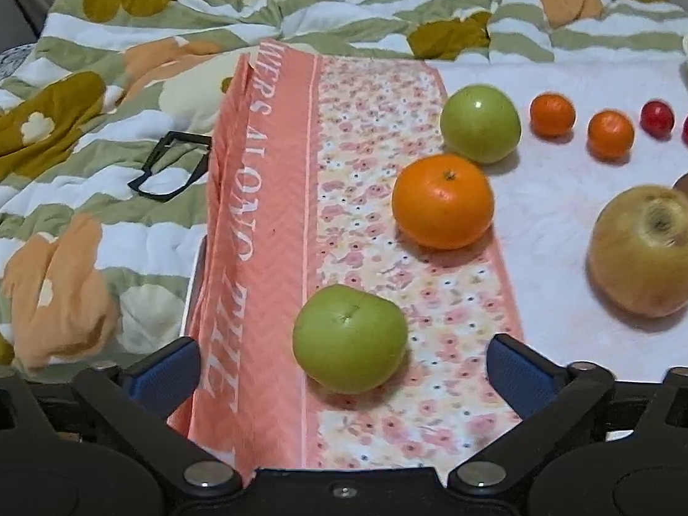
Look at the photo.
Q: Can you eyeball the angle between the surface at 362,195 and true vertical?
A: About 89°.
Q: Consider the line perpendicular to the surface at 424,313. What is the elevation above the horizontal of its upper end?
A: About 90°.
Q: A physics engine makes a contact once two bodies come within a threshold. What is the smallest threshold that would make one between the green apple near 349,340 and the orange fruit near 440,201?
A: About 0.055 meters.
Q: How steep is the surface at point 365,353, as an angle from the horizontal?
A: About 47°.
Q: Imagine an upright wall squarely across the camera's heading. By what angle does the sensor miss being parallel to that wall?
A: About 53°.
